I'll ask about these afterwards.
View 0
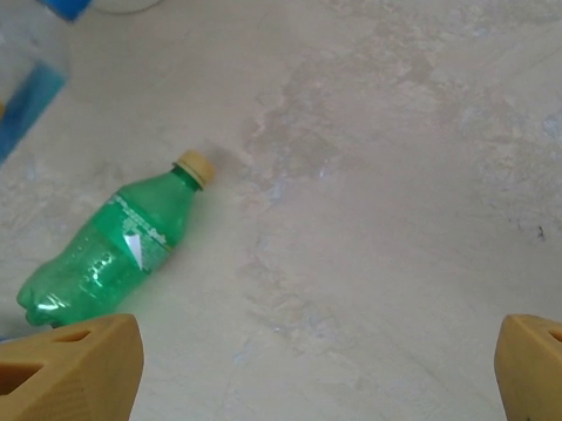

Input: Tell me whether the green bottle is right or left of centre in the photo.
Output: left
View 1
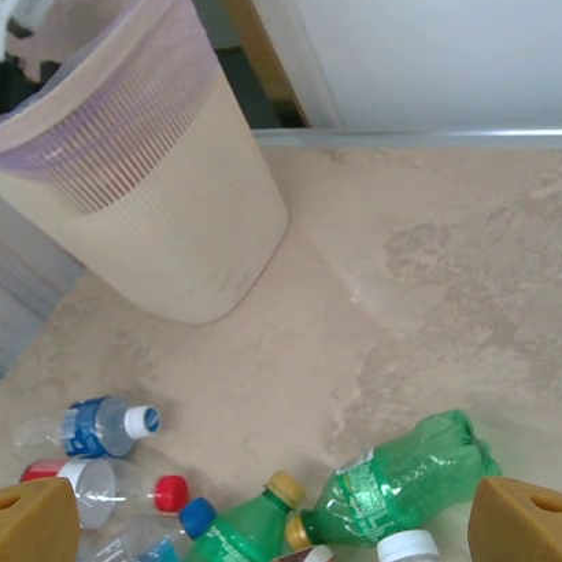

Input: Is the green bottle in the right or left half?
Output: right
